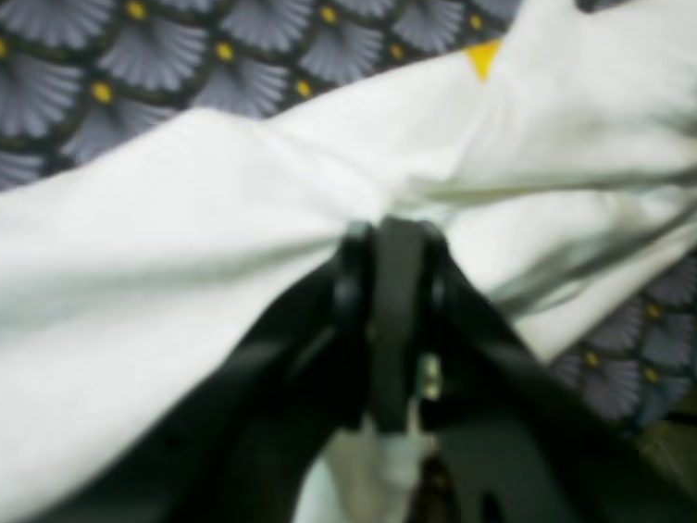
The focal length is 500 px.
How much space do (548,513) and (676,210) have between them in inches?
6.96

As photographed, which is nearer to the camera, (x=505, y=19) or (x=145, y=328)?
(x=145, y=328)

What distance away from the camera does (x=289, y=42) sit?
17.8 centimetres

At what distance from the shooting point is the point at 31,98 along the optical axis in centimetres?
15.1

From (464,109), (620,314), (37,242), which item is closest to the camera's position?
(37,242)

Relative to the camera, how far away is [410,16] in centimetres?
19.3

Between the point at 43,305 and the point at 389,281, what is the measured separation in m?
0.090

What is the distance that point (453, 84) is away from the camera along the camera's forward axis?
0.527ft

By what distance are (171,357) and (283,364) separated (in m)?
0.069

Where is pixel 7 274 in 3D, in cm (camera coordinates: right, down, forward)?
(-8.4, 0.3, 13.0)

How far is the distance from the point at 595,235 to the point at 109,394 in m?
0.160

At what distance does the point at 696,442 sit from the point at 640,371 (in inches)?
50.06

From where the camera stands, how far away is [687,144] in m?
0.188

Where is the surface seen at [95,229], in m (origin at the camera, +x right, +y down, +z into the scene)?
(-0.063, -0.008, 0.132)

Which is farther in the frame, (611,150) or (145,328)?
(611,150)

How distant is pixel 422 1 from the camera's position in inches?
7.69

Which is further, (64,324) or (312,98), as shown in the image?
(312,98)

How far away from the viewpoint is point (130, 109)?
0.160 m

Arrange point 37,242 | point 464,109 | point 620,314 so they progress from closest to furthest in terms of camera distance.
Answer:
point 37,242 < point 464,109 < point 620,314

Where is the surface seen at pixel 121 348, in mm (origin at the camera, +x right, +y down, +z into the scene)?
(-59, 23, 134)

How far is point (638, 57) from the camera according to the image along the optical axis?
0.172m

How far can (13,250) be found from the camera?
0.130 metres

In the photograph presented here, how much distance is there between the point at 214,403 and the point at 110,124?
0.119m
